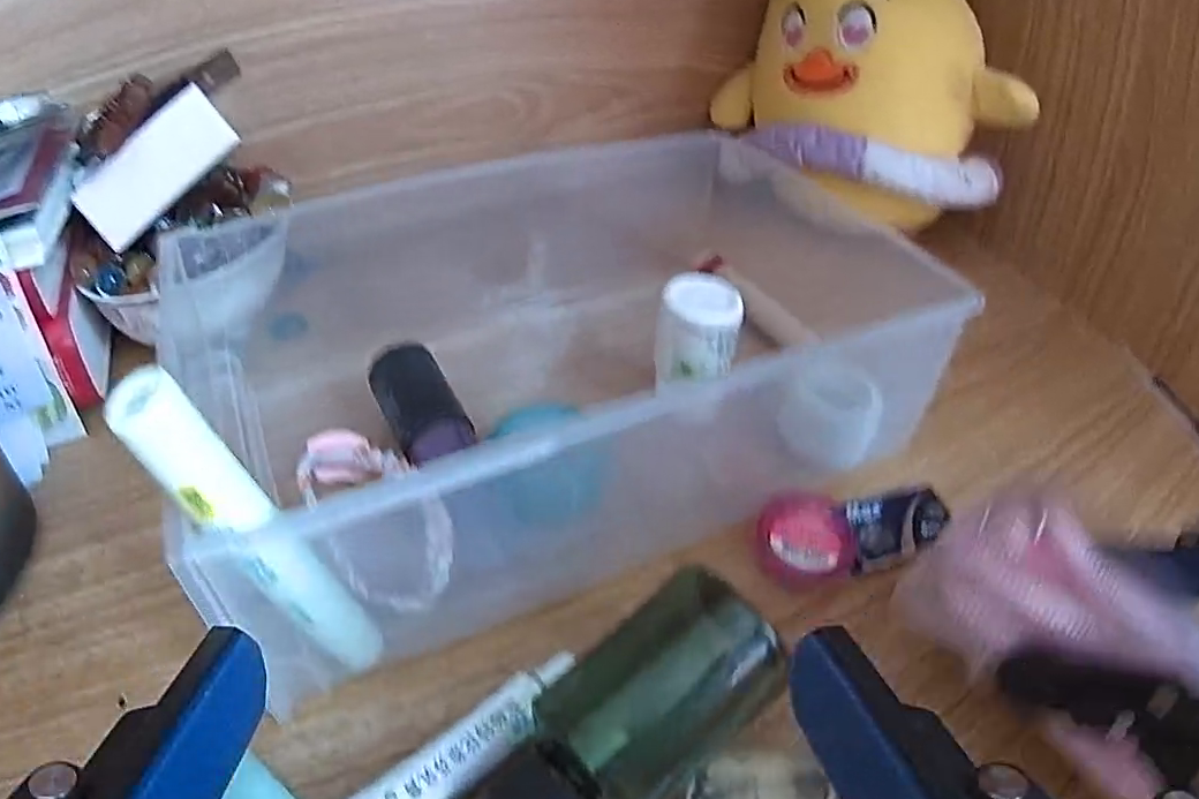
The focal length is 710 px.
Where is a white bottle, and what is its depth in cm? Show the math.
Position in the image: (694, 329)
Opposite edges: (656, 329), (740, 329)
Span in the image = 740 - 656 = 84 px
Actual span ≈ 3.0 cm
Distance from the camera = focal length × actual span / span in the image = 710 × 3.0 / 84 = 25.4 cm
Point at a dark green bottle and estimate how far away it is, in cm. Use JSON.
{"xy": [663, 690], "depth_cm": 14.6}
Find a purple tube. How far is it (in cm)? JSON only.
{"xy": [421, 407], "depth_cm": 23.5}
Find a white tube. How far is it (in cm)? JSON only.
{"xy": [450, 764], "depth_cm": 16.3}
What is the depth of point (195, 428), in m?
0.12
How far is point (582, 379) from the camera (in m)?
0.29
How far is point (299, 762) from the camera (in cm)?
17.4
